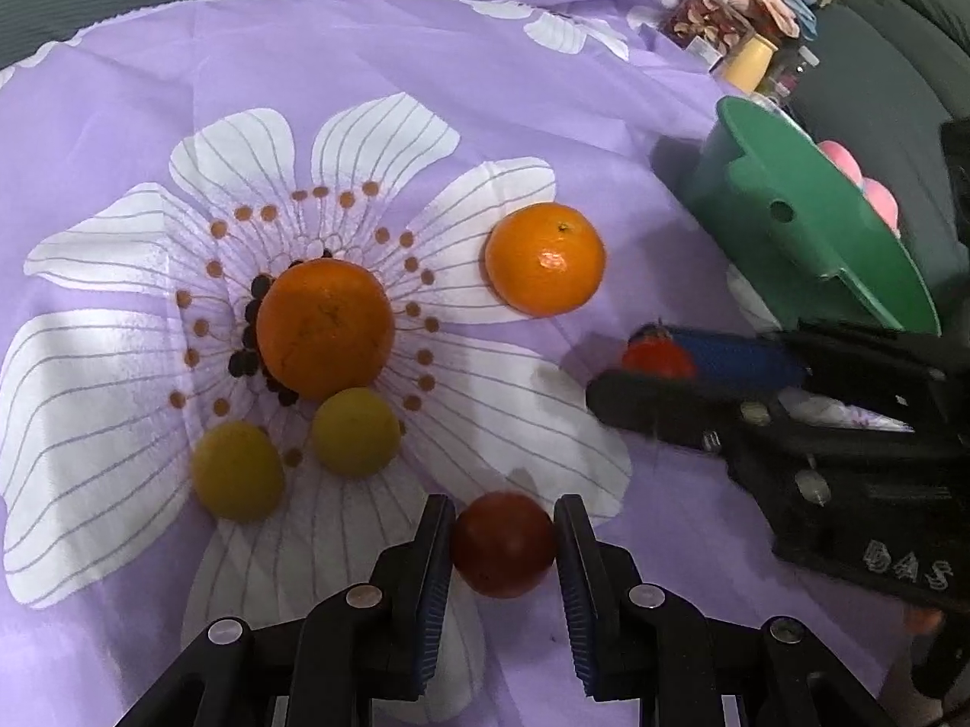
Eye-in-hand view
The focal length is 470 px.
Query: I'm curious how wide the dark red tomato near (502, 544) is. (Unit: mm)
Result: 26mm
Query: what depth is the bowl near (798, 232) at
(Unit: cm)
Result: 16.8cm
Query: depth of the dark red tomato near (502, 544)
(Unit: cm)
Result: 10.6cm
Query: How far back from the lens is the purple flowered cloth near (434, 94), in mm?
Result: 234mm
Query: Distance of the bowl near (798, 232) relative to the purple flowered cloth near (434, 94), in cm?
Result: 20.9cm
